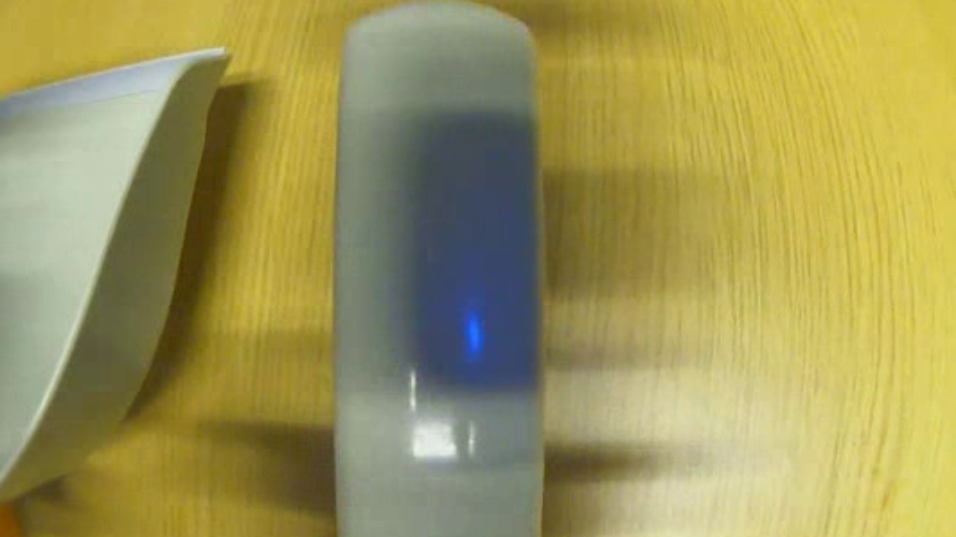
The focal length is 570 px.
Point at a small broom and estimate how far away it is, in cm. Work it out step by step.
Position in the image: (437, 309)
Endpoints: (336, 469), (543, 466)
Apparent size = sqrt((543 - 336)^2 + (469 - 466)^2) = 207 px
Actual size ≈ 3.6 cm
Distance = focal length * actual size / apparent size = 570 * 3.6 / 207 = 9.9 cm
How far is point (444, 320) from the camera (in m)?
0.09
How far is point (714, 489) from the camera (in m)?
0.15
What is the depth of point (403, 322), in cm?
9.3
